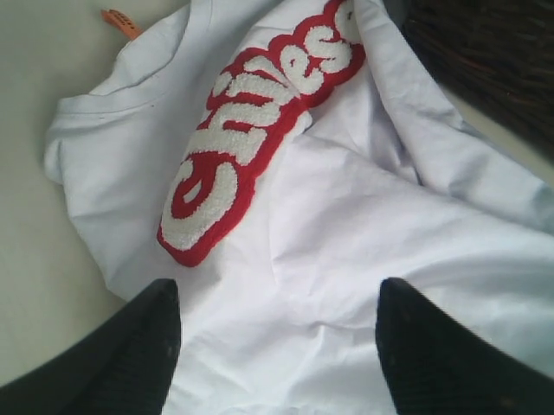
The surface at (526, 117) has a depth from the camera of 13 inches.
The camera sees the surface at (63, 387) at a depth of 3 inches.
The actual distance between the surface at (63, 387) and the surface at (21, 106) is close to 13 inches.
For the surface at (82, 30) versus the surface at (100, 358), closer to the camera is the surface at (100, 358).
